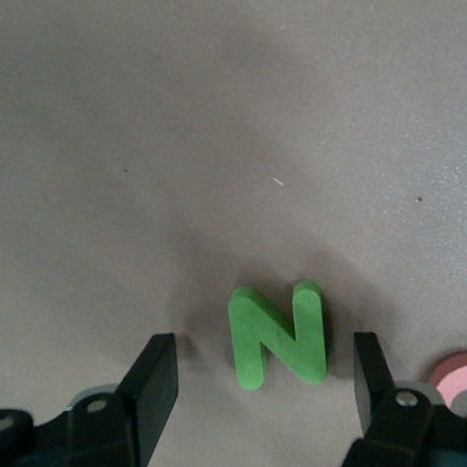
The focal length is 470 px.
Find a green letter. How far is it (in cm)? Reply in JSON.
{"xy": [258, 325], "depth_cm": 15.1}
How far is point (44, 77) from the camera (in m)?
0.151
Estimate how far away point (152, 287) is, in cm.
15.7
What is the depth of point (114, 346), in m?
0.160
